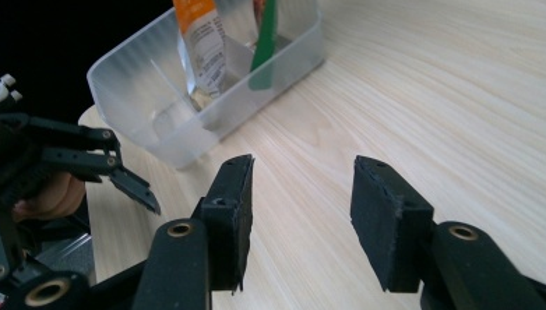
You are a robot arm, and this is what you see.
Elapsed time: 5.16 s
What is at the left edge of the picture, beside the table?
It is another black mechanical gripper.
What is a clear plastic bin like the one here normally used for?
It is normally used for storing and organizing small items.
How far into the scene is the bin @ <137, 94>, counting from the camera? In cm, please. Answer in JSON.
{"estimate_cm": 37.6}
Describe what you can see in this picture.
Black gripper jaws are open over a light wood-grain table, with a clear plastic bin holding some packets behind them and another black gripper at the left.
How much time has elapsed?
5.16 seconds have elapsed.
